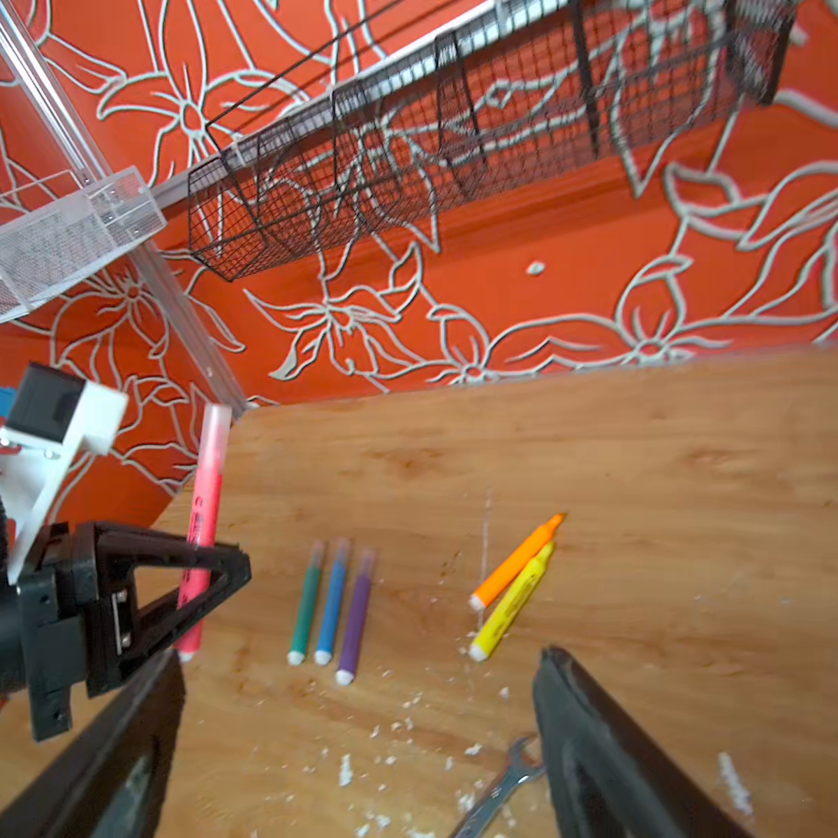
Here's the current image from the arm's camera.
If this photo were rotated 90 degrees counterclockwise, would the orange pen at <535, 542> be above or below the purple marker pen at <344, 676>? above
Taking image rows numbered from the bottom, is the row of the orange pen at <535, 542> minus the row of the purple marker pen at <344, 676> positive or negative? positive
If this image were a map with north pointing up, which of the orange pen at <535, 542> or the purple marker pen at <344, 676> would lie further north? the orange pen
To bring the orange pen at <535, 542> within the gripper's grasp, should the gripper travel toward the camera image's left side? no
